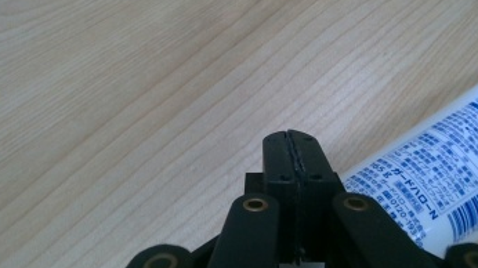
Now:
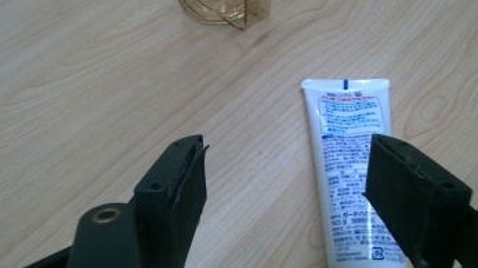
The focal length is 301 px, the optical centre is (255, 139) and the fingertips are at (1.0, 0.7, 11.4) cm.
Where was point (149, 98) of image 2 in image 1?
[123, 60]
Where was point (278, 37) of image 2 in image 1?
out of view
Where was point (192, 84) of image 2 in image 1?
[185, 41]
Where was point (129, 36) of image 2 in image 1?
out of view
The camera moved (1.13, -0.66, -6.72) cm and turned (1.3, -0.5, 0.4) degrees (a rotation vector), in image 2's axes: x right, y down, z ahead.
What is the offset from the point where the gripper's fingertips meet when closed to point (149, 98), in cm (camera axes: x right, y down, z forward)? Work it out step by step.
Match in image 1: (123, 60)
Lens distortion: small
Without the rotation = (123, 60) rotated by (-1.3, 0.5, -0.4) degrees = (126, 68)
Parallax in y = 68 - 98 = -30 px
Pixels from centre = 68 - 139 = -71 px
Depth = (focal length * move down - pixels from centre * move ahead) / parallax = (301 * (-0.66) - (-71) * (-6.72)) / (-30) = (-198.66 - 477.12) / (-30) = -675.78 / (-30) = 22.5 cm
Right of the camera = (x - centre x) * depth / focal length = (149 - 255) * 22.5 / 301 = -7.9 cm
Down from the camera = (y - centre y) * depth / focal length = (98 - 139) * 22.5 / 301 = -3.1 cm
From the fingertips = (right, down, depth) - fingertips = (-7.9, -3.1, 22.5) - (1.0, 0.7, 11.4) = (-8.9, -3.8, 11.1) cm
Between the fingers? no
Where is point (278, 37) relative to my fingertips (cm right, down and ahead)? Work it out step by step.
Match in image 1: out of view, so can't triangulate
Estimated depth: about 24.1 cm
Right of the camera = (x - centre x) * depth / focal length = (278 - 255) * 24.1 / 301 = 1.8 cm
Down from the camera = (y - centre y) * depth / focal length = (37 - 139) * 24.1 / 301 = -8.2 cm
From the fingertips = (right, down, depth) - fingertips = (1.8, -8.2, 24.1) - (1.0, 0.7, 11.4) = (0.8, -8.9, 12.7) cm
Between the fingers? no
